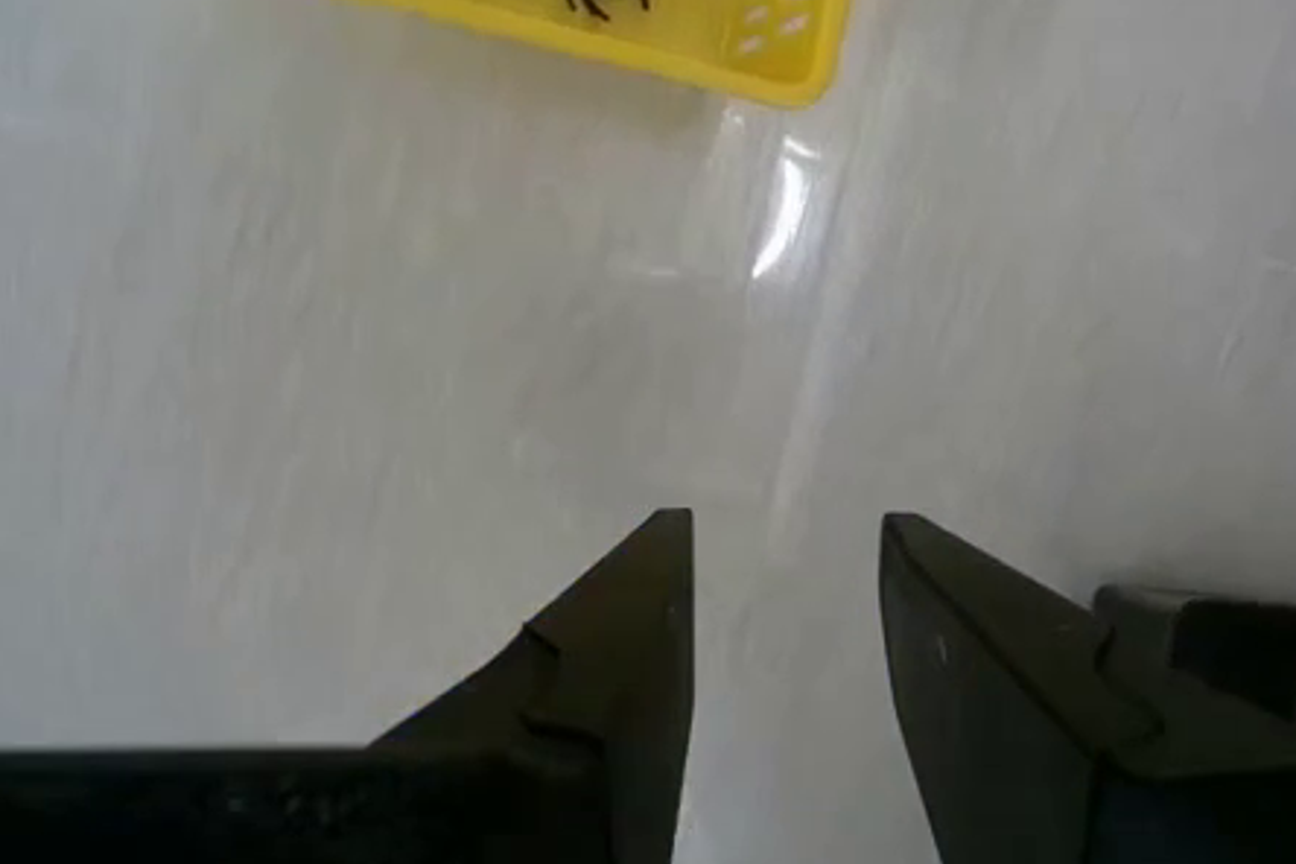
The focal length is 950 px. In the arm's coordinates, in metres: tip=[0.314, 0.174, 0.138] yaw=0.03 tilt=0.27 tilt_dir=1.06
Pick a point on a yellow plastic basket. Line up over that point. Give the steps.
Yellow plastic basket: at (757, 36)
Where the gripper would land: (671, 400)
Gap right in the image ≈ 0.019 m
Gap up in the image ≈ 0.087 m
Image right, in the arm's axes = (cos(yaw), sin(yaw)) = (cos(0.03), sin(0.03)) = (1.000, 0.030)
Image up, in the arm's axes = (-sin(yaw), cos(yaw)) = (-0.030, 1.000)
Move = gap right * image right + gap up * image up = 0.019 * (1.000, 0.030) + 0.087 * (-0.030, 1.000) = (0.016, 0.088) m
Goal = tip + move = (0.314, 0.174) + (0.016, 0.088) = (0.330, 0.262) m
Distance to move = sqrt(0.016^2 + 0.088^2) = 0.089 m
Lined up to begin with (within 0.02 m)? 0.089 >= 0.02, so no
